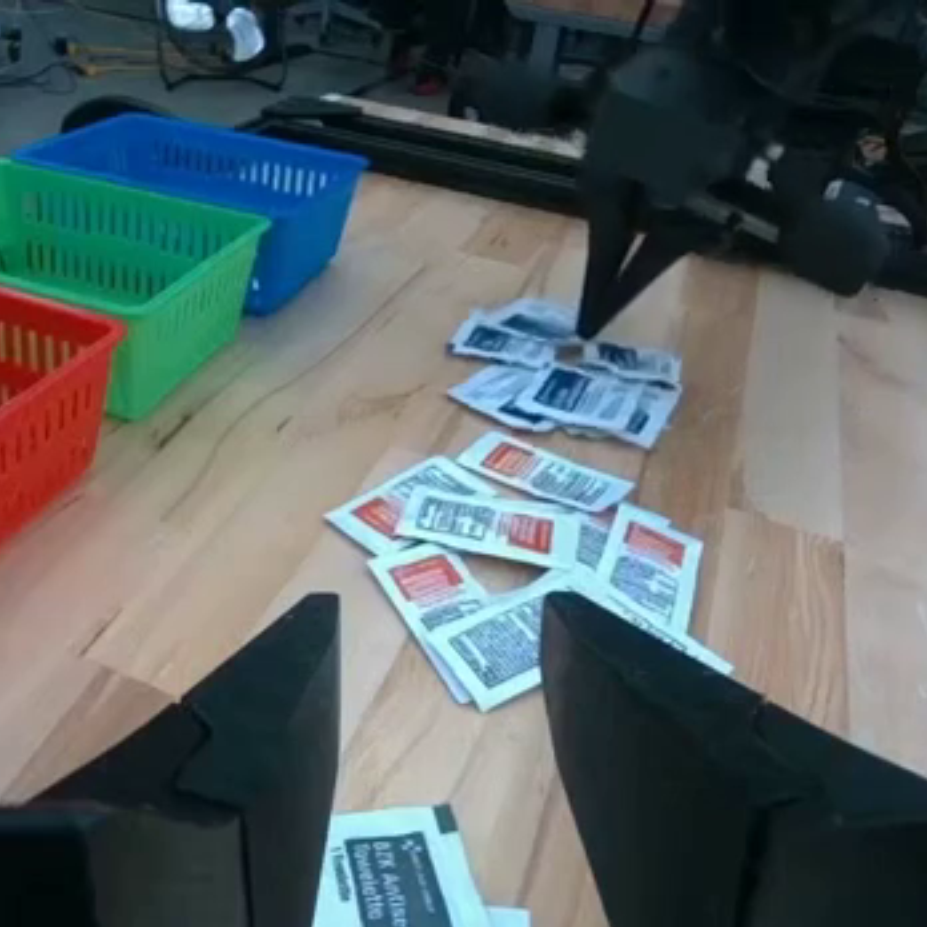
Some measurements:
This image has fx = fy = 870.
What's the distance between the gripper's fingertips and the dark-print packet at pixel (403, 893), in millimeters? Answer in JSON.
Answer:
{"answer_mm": 118}
